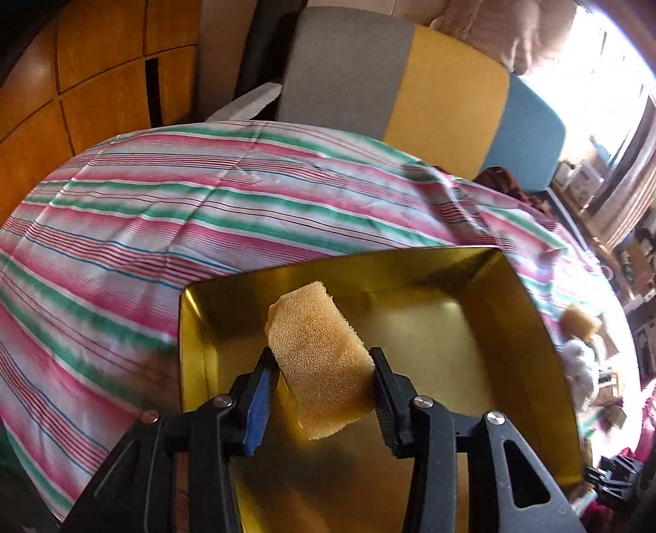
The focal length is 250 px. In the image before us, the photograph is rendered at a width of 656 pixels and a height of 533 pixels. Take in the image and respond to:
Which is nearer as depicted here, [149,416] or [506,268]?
[149,416]

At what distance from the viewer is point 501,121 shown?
0.570 m

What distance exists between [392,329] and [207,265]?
0.161 meters

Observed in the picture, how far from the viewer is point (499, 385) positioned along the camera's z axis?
6.90 inches

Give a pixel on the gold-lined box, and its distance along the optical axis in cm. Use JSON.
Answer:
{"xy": [533, 328], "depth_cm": 16.7}

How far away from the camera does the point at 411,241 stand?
0.254m

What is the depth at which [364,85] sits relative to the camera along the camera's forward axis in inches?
23.68

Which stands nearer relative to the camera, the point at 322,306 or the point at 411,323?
the point at 322,306

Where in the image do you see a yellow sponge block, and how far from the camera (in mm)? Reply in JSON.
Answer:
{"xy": [317, 352], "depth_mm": 100}

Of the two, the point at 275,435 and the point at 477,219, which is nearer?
the point at 275,435

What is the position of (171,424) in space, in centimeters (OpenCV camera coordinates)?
(-5.1, 4.7, 6.4)

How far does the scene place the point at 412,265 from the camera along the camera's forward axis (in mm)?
189

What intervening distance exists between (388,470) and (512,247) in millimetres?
348

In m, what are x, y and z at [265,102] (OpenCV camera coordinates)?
(-0.158, -0.504, 0.548)

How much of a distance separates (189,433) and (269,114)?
910mm

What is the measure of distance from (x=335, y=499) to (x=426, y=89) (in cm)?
93.9

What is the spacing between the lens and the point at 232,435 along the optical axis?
0.062m

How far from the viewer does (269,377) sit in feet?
0.304

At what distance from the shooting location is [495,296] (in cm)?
20.8
